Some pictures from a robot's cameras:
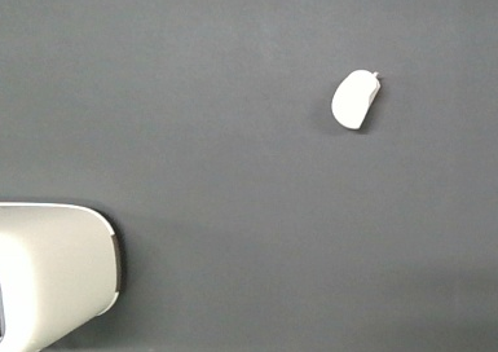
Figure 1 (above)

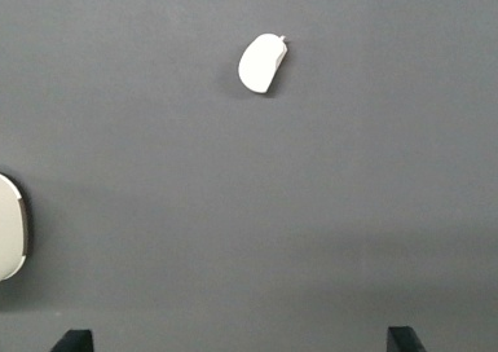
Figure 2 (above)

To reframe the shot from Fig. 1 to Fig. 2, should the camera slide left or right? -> right
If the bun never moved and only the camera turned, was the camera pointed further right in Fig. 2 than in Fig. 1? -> yes
